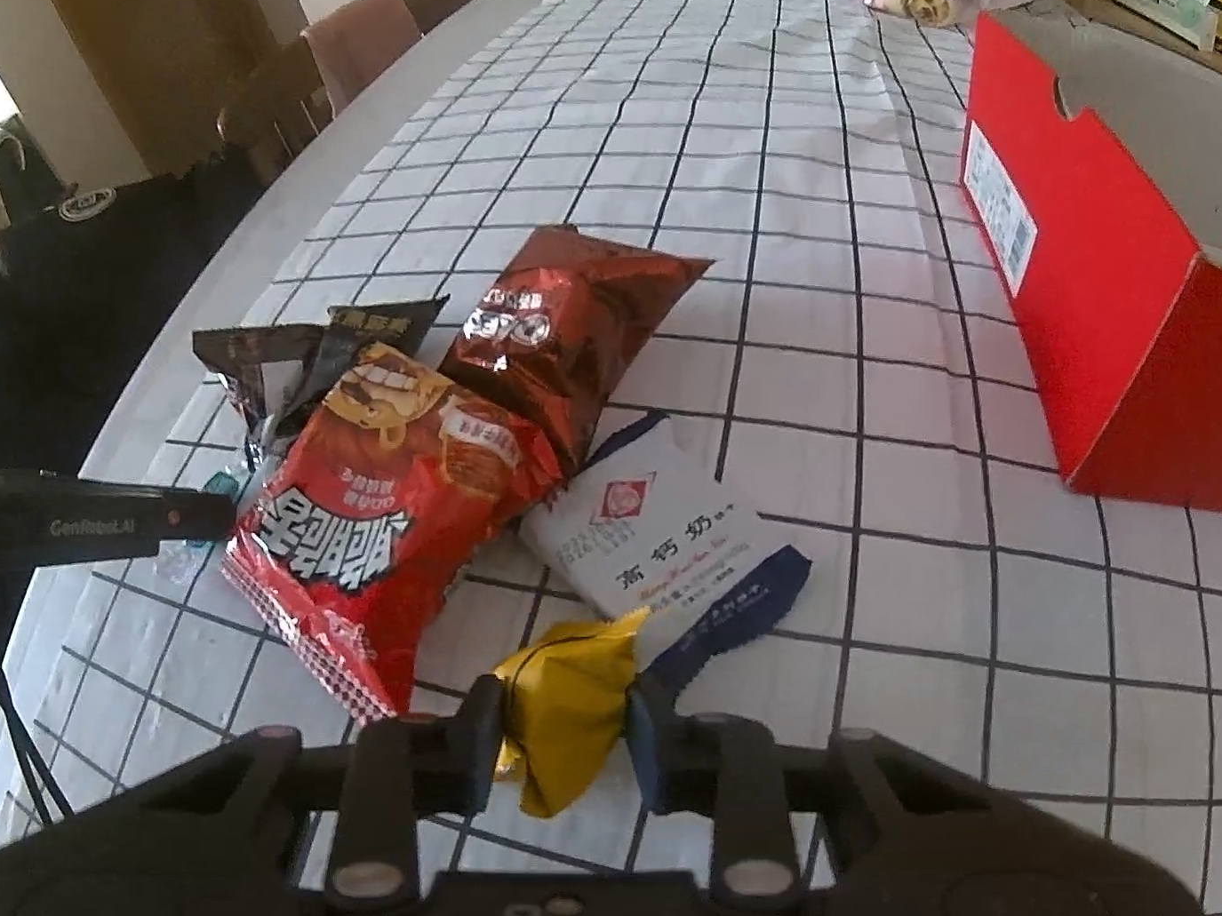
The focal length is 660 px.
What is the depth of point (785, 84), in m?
0.36
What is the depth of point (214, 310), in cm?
34.5
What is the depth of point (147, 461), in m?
0.29
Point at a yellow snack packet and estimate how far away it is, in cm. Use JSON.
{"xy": [563, 713], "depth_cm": 13.3}
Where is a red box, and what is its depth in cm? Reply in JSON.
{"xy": [1071, 180], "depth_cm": 15.4}
